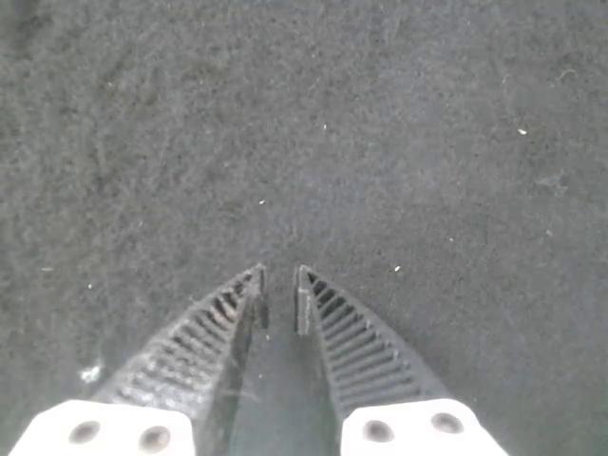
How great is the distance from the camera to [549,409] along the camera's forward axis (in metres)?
0.144

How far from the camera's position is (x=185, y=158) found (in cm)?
15.4

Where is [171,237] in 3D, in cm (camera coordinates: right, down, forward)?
(-4.4, 0.6, 15.0)

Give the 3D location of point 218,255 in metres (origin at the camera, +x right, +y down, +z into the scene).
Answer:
(-0.027, 0.011, 0.145)

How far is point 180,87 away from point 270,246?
0.217ft

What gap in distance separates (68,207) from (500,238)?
15.1cm

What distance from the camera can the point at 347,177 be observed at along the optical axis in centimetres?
15.0

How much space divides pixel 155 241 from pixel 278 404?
2.69 inches

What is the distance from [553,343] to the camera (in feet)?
0.475

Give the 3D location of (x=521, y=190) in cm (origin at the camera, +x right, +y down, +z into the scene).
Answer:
(7.5, -1.0, 14.7)

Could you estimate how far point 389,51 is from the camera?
0.150 m

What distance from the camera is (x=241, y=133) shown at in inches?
6.02

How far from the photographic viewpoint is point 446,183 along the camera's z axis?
0.148 m

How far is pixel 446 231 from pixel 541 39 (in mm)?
73

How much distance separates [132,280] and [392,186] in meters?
0.094

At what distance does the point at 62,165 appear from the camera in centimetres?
15.6

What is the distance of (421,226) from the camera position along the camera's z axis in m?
0.149

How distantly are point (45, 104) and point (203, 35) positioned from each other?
6.4 cm
